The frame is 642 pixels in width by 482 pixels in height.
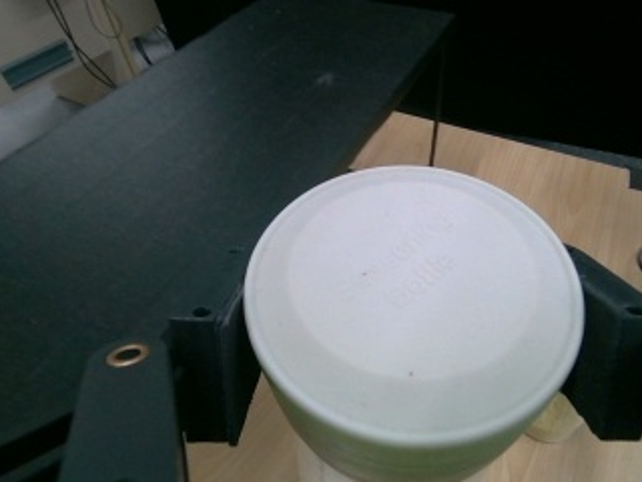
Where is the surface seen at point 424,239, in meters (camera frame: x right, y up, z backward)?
(0.020, 0.000, -0.083)

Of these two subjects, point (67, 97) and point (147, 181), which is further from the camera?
point (67, 97)

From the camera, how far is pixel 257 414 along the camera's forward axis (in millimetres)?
453

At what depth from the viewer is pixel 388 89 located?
0.374 metres

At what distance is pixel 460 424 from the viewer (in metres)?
0.060

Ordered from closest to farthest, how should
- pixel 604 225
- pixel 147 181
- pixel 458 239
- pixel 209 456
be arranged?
pixel 458 239 < pixel 147 181 < pixel 209 456 < pixel 604 225

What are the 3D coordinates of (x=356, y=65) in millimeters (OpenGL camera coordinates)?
(33, 164, -407)

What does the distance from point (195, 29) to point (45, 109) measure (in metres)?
1.127

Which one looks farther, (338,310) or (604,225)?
(604,225)

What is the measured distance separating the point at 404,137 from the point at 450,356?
74.3 centimetres

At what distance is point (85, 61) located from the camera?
1.582 m

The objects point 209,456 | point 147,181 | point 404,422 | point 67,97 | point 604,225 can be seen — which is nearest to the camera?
point 404,422

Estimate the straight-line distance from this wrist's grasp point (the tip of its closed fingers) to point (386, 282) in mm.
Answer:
36

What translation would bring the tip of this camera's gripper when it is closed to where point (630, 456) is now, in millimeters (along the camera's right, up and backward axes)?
(280, -200, -282)

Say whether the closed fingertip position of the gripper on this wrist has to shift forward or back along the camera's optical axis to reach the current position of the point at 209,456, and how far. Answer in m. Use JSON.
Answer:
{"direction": "forward", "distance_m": 0.318}

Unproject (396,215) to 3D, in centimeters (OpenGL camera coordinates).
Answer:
(1.5, 0.5, -8.7)

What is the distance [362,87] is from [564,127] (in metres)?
0.915

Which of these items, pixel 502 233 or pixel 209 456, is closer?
pixel 502 233

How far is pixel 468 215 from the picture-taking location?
0.282ft

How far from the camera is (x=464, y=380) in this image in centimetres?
6.4

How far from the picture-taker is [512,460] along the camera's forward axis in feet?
1.325

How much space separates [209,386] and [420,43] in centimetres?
44.3

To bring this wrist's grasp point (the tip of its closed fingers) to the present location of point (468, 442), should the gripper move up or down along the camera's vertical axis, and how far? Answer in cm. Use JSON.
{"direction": "down", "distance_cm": 2.0}

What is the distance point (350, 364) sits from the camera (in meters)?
0.068

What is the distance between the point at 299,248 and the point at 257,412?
415 millimetres

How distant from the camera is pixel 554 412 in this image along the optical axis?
0.405 m

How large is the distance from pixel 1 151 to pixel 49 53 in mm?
718
